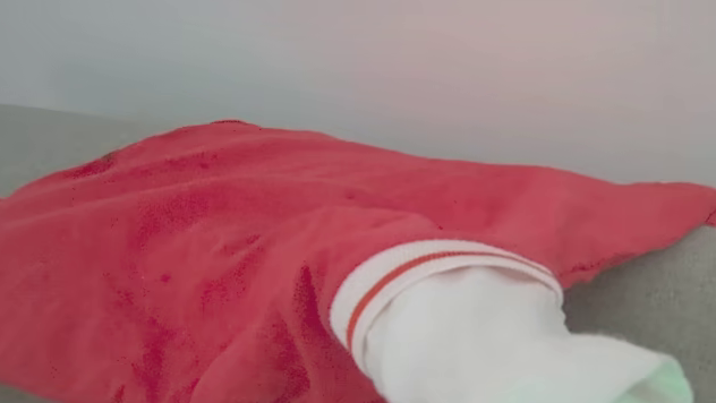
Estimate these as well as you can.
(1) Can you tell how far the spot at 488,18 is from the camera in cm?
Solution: 36.8 cm
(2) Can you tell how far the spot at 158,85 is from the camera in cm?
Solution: 55.7 cm
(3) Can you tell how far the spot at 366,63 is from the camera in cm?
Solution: 43.7 cm
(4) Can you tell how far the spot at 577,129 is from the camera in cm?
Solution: 39.7 cm
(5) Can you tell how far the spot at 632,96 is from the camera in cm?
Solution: 35.9 cm
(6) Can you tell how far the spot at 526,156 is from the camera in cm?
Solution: 43.3 cm
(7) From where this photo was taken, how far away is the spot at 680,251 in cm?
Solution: 26.5 cm
